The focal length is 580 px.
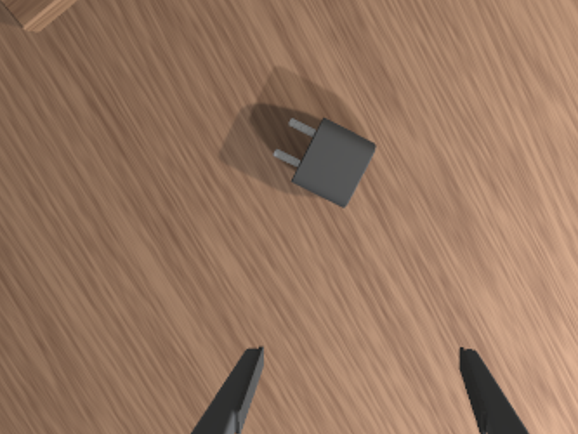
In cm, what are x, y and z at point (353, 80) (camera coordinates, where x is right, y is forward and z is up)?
(3.6, 31.9, 7.7)

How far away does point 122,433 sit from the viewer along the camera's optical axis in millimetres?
385

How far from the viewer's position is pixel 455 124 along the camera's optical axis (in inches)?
12.59

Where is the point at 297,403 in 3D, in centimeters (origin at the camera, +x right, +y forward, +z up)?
(0.7, 37.0, -11.2)

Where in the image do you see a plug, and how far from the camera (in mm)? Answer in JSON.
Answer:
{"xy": [330, 162], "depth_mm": 308}

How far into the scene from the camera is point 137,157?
342 mm

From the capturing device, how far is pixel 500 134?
31.9cm

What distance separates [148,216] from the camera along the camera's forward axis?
0.35 metres

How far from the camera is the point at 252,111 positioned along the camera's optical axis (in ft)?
1.08

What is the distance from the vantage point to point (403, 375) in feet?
1.18

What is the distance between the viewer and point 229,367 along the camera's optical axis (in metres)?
0.37
